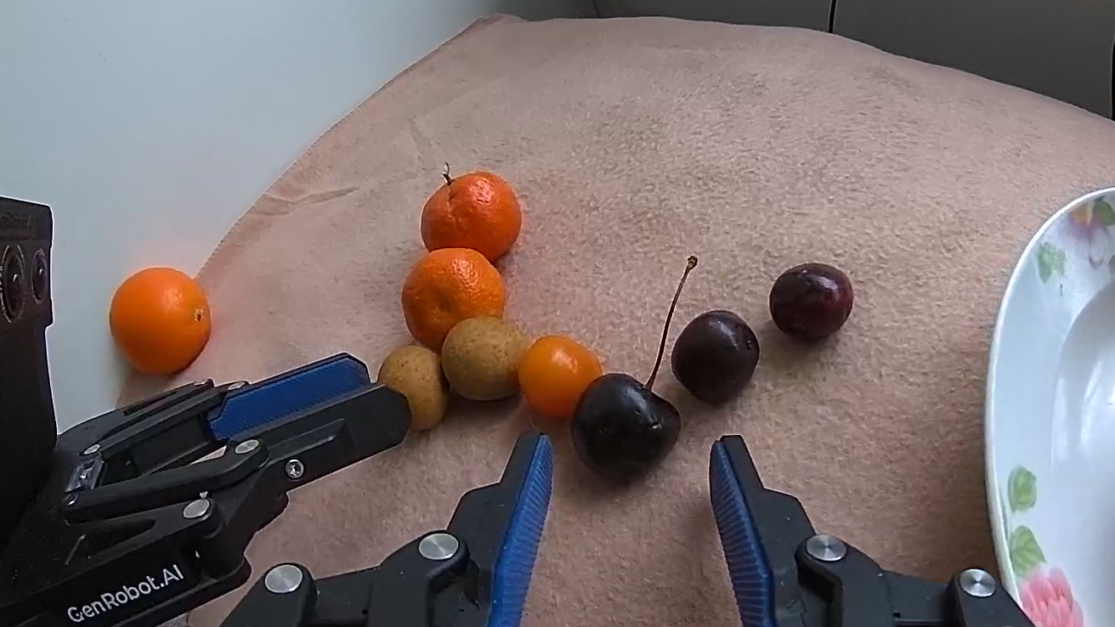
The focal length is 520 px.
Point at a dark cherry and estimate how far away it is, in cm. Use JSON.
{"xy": [812, 298], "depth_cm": 13.8}
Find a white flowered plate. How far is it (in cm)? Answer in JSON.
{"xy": [1067, 333], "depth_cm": 10.6}
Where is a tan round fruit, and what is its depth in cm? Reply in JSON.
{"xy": [410, 371], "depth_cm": 15.2}
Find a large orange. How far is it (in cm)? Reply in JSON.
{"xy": [453, 283], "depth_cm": 16.7}
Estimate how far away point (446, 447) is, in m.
0.16
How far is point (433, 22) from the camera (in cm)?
36.0
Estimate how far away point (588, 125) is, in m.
0.25
